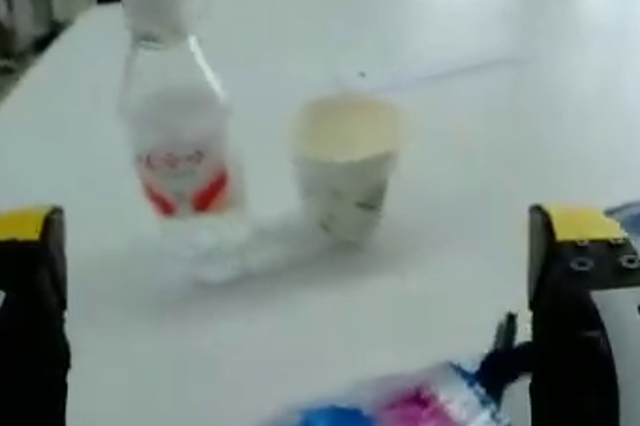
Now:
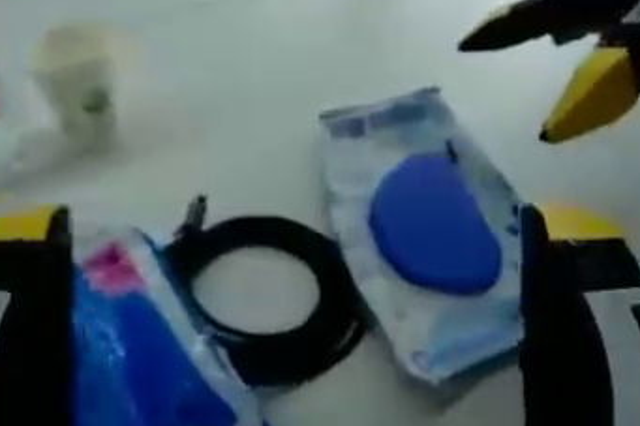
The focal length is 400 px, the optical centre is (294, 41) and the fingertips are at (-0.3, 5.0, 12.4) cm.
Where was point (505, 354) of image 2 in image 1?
out of view
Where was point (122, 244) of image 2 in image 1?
[432, 385]
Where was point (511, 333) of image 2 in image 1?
out of view
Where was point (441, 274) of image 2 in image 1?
out of view
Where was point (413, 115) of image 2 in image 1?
out of view
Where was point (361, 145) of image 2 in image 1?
out of view
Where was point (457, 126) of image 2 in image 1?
out of view
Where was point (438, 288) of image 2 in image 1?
out of view
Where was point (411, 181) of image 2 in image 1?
out of view
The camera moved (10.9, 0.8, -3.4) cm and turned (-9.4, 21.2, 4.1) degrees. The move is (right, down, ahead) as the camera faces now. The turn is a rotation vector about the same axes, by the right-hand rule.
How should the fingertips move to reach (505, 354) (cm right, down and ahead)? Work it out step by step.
Same point in image 1: out of view, so can't triangulate
Estimated depth ≈ 13.0 cm
Right of the camera ≈ 10.4 cm
Down from the camera ≈ 15.4 cm
From the fingertips = (right, down, depth) - fingertips = (10.4, 15.4, 13.0) - (-0.3, 5.0, 12.4) = (10.7, 10.4, 0.6) cm
Is that point where the fingertips would close? no
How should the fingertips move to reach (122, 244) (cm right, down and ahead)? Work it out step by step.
Same point in image 1: (432, 385)
Lens distortion: too large to triangulate
Estimated depth ≈ 17.9 cm
Right of the camera ≈ -9.1 cm
Down from the camera ≈ 10.9 cm
From the fingertips = (right, down, depth) - fingertips = (-9.1, 10.9, 17.9) - (-0.3, 5.0, 12.4) = (-8.8, 5.9, 5.5) cm
Is that point where the fingertips would close? no
